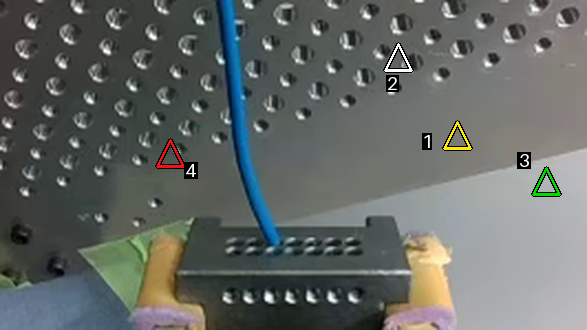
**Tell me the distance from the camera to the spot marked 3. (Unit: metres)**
Around 0.34 m

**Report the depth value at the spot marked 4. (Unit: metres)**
Around 0.30 m

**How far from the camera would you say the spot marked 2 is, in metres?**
Around 0.27 m

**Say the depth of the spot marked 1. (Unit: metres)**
Around 0.30 m

